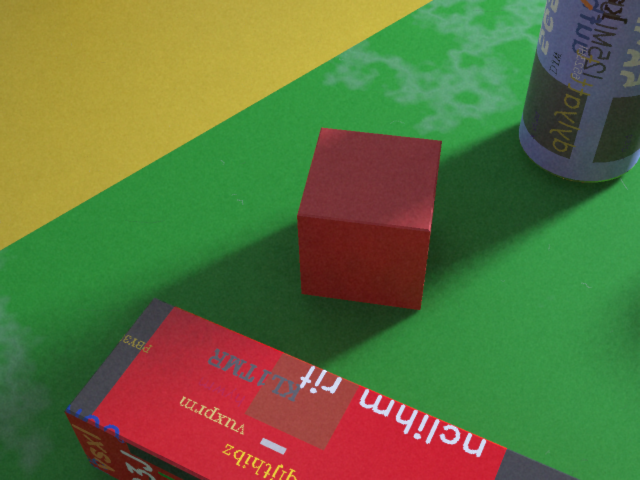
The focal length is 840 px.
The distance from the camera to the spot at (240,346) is twenty-six centimetres.
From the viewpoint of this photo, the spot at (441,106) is forty centimetres away.
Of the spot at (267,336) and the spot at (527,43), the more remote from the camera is the spot at (527,43).
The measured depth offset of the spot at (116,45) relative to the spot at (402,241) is one hundred thirty-nine centimetres.
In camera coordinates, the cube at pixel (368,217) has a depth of twenty-nine centimetres.
